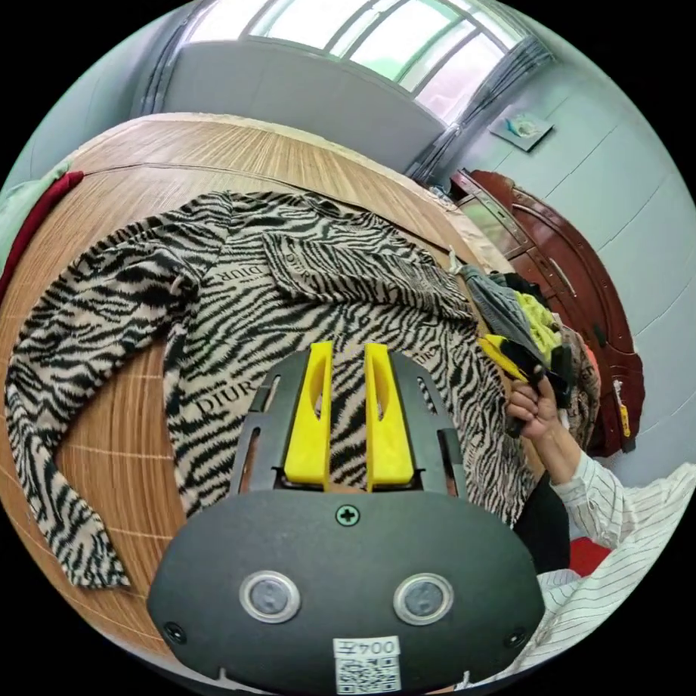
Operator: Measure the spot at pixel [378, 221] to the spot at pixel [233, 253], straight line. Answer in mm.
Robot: 428 millimeters
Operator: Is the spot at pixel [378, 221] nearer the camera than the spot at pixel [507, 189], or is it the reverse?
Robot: The spot at pixel [378, 221]
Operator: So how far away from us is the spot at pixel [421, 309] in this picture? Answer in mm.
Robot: 433 millimeters
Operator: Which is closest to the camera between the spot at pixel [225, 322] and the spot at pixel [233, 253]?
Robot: The spot at pixel [225, 322]
